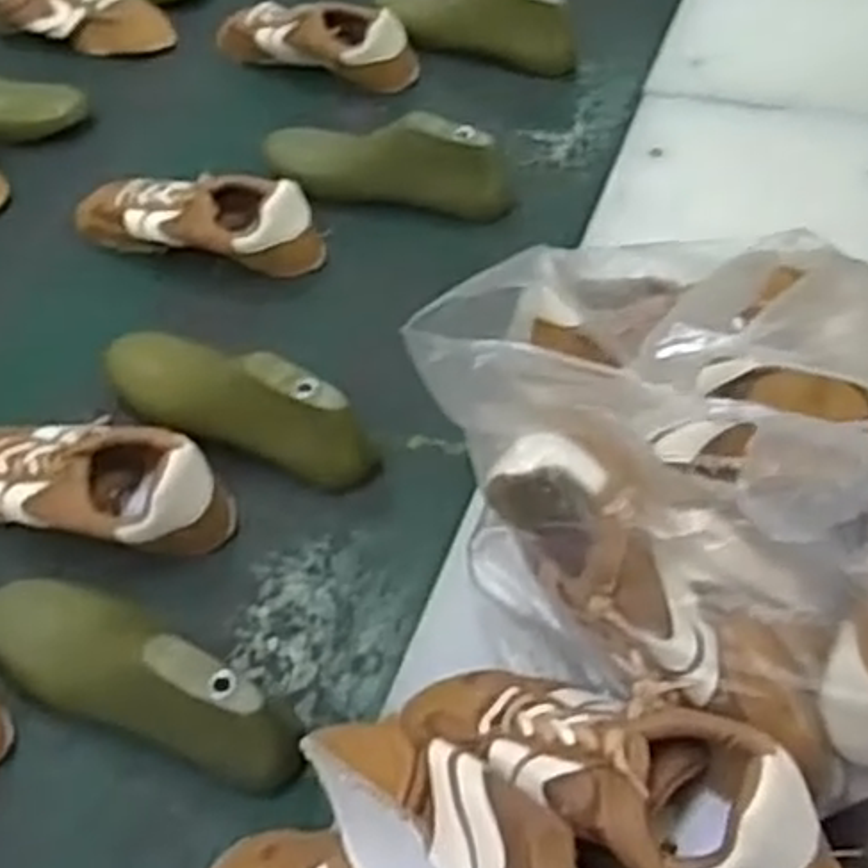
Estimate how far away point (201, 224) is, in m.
0.987
